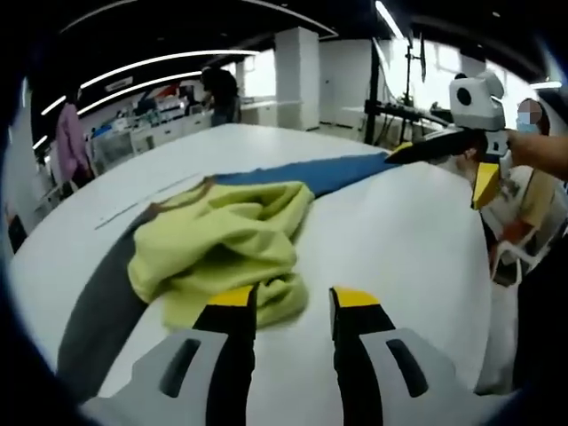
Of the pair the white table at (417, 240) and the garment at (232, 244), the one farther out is the white table.
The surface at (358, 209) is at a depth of 25.8 cm.
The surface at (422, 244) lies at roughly 19.1 cm from the camera.
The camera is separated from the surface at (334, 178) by 32.8 cm.
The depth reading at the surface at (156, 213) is 25.4 cm.
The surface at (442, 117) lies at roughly 39.5 cm from the camera.
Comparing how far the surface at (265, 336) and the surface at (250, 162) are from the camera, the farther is the surface at (250, 162).
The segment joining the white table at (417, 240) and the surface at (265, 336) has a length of 20.3 cm.
